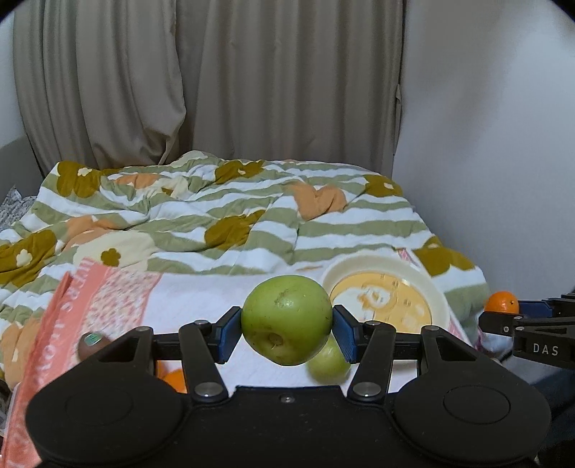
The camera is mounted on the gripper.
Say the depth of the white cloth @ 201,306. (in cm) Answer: 37.5
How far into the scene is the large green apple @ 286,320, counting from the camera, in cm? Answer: 12.6
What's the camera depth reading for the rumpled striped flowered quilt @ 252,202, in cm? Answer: 94.7
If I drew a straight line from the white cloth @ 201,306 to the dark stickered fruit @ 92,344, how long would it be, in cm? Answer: 17.3
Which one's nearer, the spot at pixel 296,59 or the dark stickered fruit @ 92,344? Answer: dark stickered fruit @ 92,344
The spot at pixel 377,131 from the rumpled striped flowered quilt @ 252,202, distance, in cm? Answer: 90.2
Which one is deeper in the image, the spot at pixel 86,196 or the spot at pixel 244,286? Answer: spot at pixel 86,196
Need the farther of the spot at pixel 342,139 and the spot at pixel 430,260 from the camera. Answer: spot at pixel 342,139
